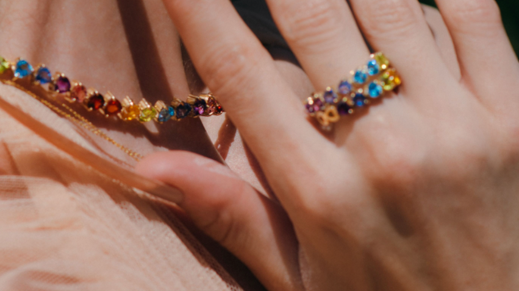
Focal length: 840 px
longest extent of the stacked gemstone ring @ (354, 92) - 2.2 centimeters
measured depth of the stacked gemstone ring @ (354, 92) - 18.6 centimeters
